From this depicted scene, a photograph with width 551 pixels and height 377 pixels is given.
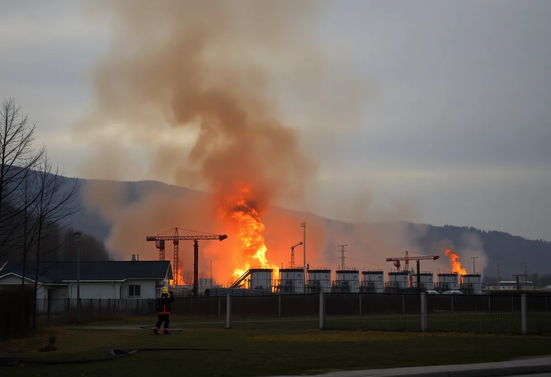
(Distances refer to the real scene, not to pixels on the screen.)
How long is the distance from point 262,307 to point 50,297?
2632 centimetres

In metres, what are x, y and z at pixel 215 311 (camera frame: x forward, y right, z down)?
(46.41, -4.55, 9.32)

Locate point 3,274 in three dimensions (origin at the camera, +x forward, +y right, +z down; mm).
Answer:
(57031, -25288, 7993)

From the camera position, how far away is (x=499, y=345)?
69.9 feet

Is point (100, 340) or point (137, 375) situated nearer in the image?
point (137, 375)

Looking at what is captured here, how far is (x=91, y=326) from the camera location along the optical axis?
39344 mm

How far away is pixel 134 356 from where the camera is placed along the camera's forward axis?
1841 centimetres

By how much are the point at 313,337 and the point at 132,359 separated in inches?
372

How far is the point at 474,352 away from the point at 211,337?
11102 millimetres

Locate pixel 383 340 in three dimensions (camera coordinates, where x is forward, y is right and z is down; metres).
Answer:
(23.12, 4.08, 5.76)

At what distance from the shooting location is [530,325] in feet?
85.0

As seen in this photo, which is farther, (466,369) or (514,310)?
(514,310)

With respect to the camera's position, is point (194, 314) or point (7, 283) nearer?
point (194, 314)

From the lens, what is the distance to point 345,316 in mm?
31266

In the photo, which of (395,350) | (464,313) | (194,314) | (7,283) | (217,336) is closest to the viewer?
(395,350)

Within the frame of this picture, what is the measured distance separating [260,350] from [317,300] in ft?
81.0

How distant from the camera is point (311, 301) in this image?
1751 inches

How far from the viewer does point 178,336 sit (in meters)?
26.1

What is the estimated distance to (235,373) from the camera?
50.2 ft

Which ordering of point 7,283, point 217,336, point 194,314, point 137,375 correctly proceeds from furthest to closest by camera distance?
1. point 7,283
2. point 194,314
3. point 217,336
4. point 137,375

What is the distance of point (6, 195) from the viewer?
1008 inches

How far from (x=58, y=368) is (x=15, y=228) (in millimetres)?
13630

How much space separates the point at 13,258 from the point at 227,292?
3059 cm
